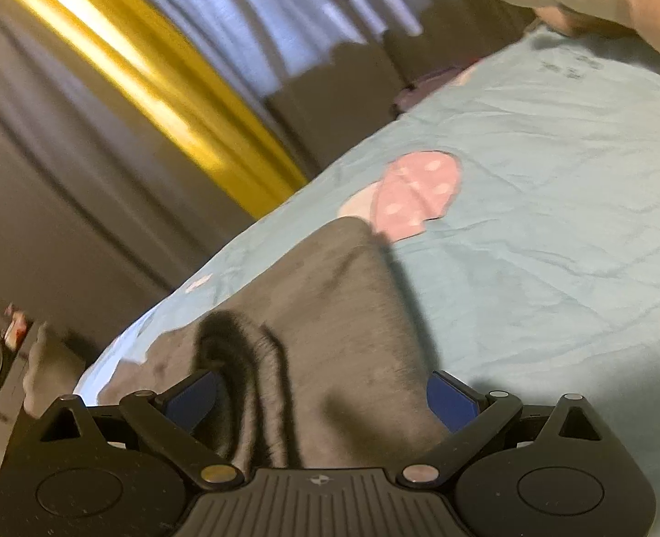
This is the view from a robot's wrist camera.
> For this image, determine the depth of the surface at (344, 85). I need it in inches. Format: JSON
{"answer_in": 40.5}
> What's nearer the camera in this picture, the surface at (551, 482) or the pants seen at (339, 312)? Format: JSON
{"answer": "surface at (551, 482)"}
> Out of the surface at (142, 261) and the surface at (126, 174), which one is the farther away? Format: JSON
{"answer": "surface at (142, 261)"}
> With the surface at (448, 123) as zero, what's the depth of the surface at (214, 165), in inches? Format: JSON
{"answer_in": 29.9}
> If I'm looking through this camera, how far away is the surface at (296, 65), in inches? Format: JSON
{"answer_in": 38.6}
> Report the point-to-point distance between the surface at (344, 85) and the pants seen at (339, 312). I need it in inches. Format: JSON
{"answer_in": 40.6}
